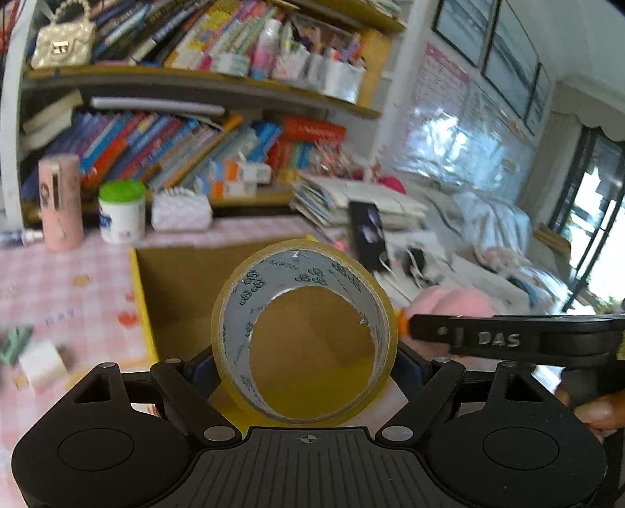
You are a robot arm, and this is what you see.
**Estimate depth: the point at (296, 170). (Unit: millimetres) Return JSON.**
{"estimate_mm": 915}

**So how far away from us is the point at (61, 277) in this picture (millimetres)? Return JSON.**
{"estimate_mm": 363}

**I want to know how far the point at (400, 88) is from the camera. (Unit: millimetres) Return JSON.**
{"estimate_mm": 789}

